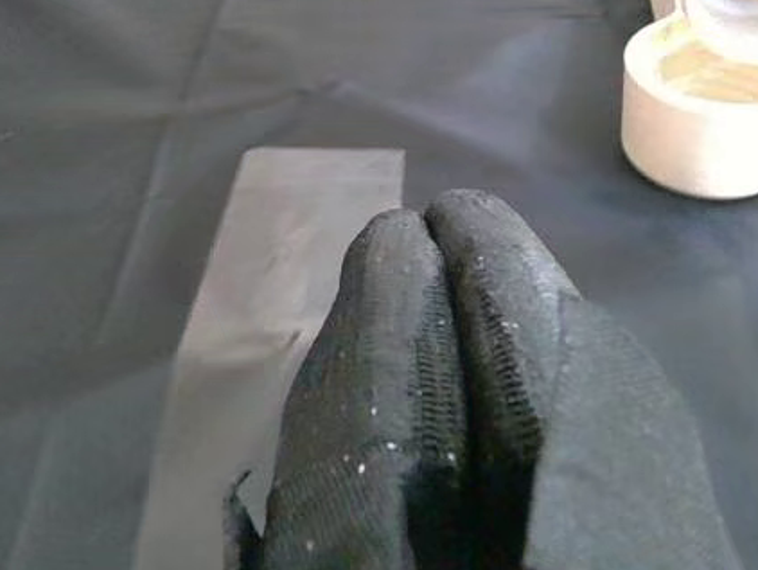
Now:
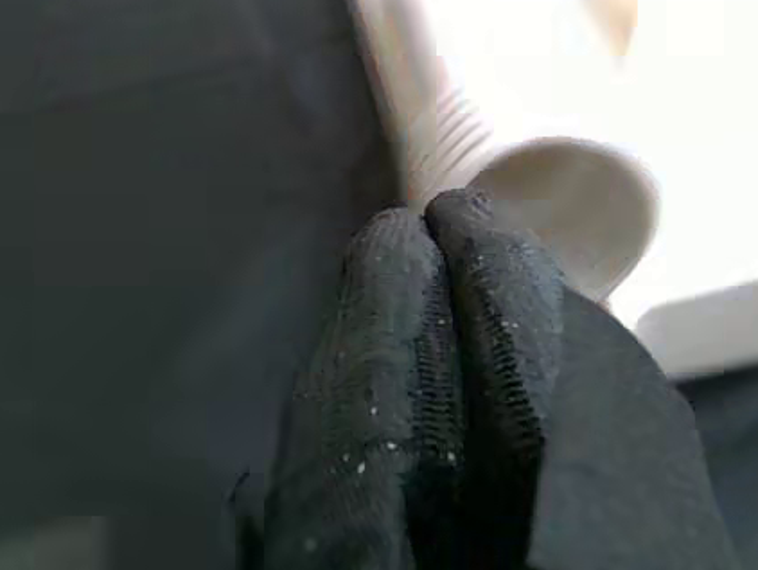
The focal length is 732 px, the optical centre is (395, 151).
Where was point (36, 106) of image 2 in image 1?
out of view
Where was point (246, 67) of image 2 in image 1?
out of view
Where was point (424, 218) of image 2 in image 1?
on the gripper
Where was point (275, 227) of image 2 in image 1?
[540, 26]
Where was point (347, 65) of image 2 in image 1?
out of view
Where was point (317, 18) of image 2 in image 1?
out of view
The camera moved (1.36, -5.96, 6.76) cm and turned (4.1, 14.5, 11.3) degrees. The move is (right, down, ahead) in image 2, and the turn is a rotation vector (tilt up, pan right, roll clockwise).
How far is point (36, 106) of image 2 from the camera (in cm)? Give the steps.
Match in image 1: out of view, so can't triangulate
Depth by eye: about 32.8 cm
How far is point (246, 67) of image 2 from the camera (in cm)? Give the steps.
Match in image 1: out of view, so can't triangulate
Depth by eye: about 33.5 cm
